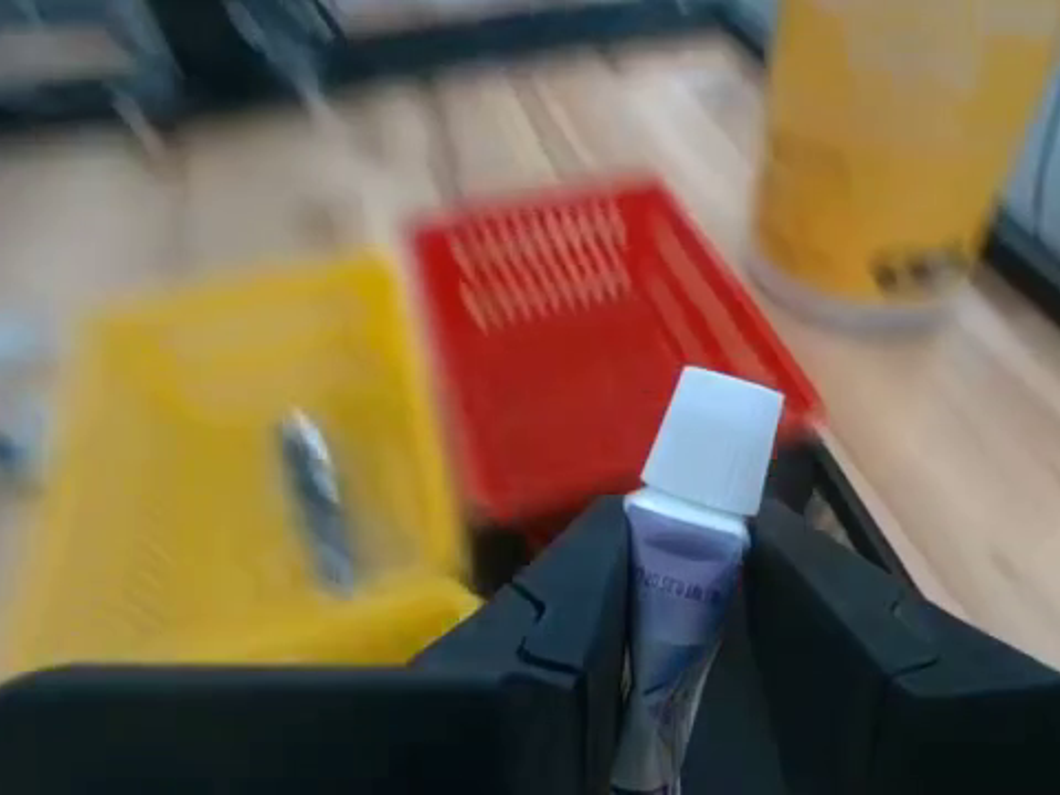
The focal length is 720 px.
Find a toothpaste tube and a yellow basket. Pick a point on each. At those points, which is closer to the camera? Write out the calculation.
Toothpaste tube: pixel (692, 509), depth ≈ 9.4 cm
Yellow basket: pixel (166, 566), depth ≈ 24.8 cm
Depths: 9.4 < 24.8
Closer: toothpaste tube
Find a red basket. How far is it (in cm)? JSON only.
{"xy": [584, 297], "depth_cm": 34.0}
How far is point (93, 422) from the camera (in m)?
0.238
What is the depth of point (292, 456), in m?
0.266
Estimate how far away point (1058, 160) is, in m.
1.999
